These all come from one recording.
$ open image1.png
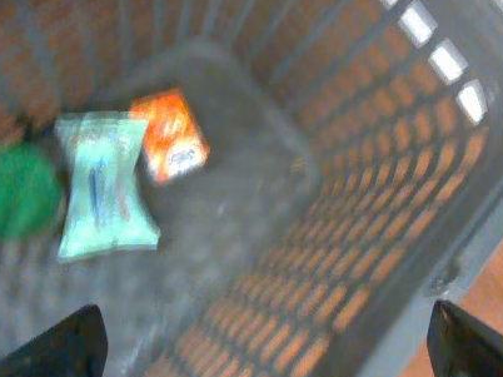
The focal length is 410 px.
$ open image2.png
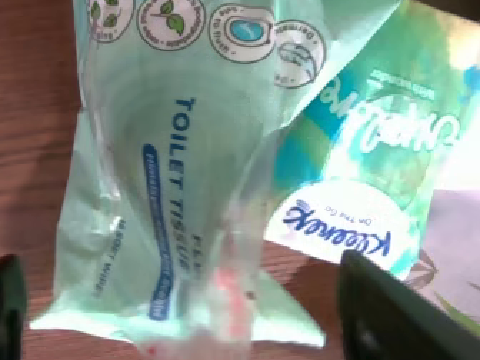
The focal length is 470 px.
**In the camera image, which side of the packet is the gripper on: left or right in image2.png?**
left

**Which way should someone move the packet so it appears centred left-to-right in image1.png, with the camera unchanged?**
right

